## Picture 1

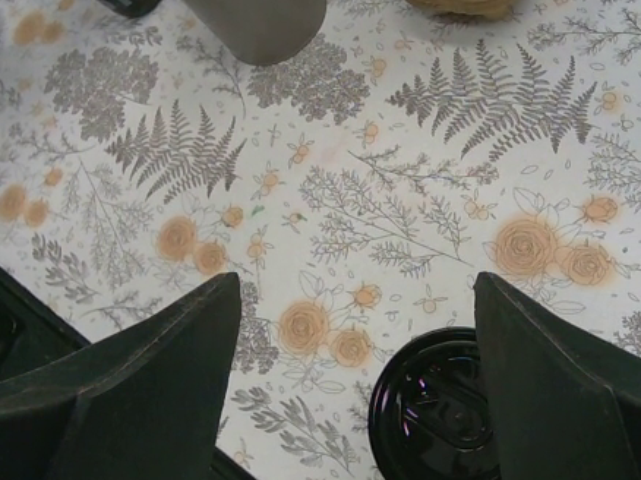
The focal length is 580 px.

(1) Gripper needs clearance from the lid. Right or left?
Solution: left
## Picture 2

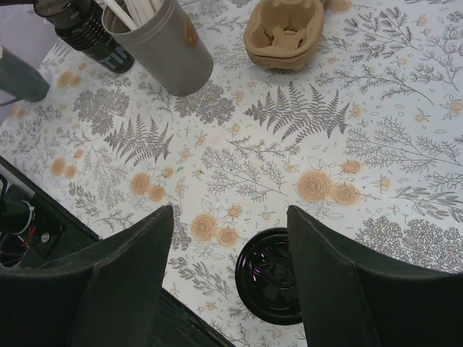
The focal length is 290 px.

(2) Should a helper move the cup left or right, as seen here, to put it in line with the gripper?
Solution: right
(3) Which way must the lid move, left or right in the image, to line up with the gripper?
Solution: left
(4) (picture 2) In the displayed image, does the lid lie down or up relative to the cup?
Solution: down
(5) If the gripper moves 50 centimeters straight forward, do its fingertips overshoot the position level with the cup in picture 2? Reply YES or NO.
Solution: YES
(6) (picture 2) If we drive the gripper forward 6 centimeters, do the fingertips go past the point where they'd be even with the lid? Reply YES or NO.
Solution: YES
